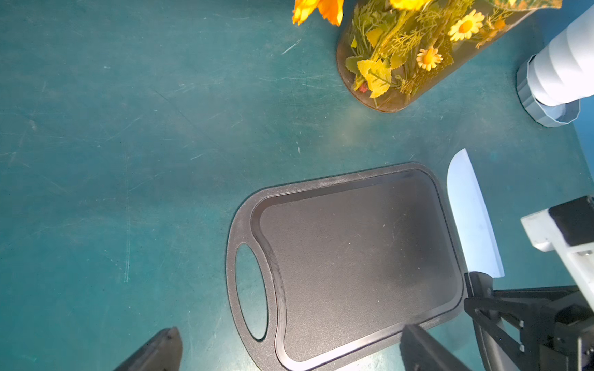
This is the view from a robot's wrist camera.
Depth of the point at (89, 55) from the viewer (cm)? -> Roughly 25.0 cm
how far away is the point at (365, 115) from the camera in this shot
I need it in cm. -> Roughly 32.7 cm
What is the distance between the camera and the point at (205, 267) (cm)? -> Roughly 23.8 cm
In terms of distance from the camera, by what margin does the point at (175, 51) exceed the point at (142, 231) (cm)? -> Roughly 4.4 cm
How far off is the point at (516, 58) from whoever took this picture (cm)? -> Roughly 43.3 cm
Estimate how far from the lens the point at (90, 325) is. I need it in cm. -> Roughly 20.5 cm
